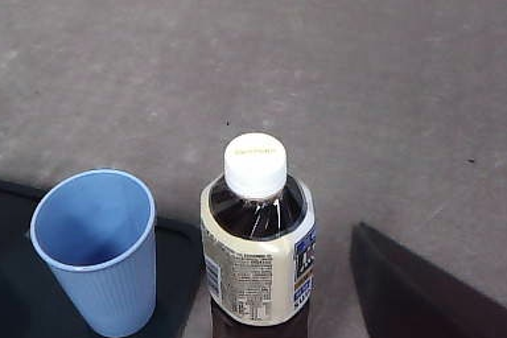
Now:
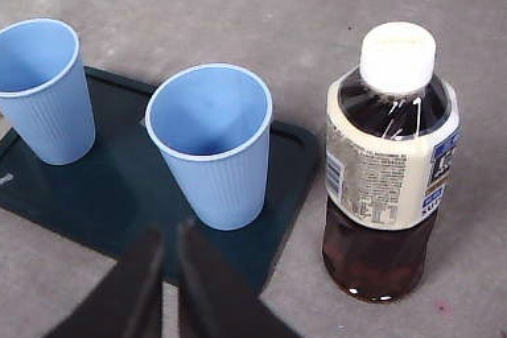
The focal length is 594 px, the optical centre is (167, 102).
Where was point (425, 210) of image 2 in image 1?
[297, 303]
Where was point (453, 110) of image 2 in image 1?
[309, 208]
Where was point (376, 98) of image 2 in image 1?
[241, 203]
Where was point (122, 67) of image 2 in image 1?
[9, 173]
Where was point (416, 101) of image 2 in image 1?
[276, 202]
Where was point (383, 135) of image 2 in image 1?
[250, 237]
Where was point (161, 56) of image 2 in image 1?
[50, 158]
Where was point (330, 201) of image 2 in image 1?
[213, 301]
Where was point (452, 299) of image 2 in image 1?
out of view
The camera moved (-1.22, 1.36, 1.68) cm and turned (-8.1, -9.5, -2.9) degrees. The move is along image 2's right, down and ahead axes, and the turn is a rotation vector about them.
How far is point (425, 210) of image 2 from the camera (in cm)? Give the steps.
In image 1: (297, 303)
Lens distortion: small
Corrected for the turn = (297, 303) rotated by (8.1, 9.5, 2.9) degrees = (389, 229)
Parallax in x = 389 - 425 = -36 px
Pixels from centre = 389 - 167 = 222 px
Depth = (focal length · move right - pixels from centre · move ahead) / parallax = (594 · (-1.22) - 222 · 1.68) / (-36) = (-724.68 - 372.96) / (-36) = -1097.64 / (-36) = 30.5 cm
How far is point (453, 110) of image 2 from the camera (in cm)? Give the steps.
In image 1: (309, 208)
Lens distortion: small
Corrected for the turn = (309, 208) rotated by (8.1, 9.5, 2.9) degrees = (411, 136)
Parallax in x = 411 - 453 = -42 px
Pixels from centre = 411 - 167 = 244 px
Depth = (focal length · move right - pixels from centre · move ahead) / parallax = (594 · (-1.22) - 244 · 1.68) / (-42) = (-724.68 - 409.92) / (-42) = -1134.6 / (-42) = 27.0 cm
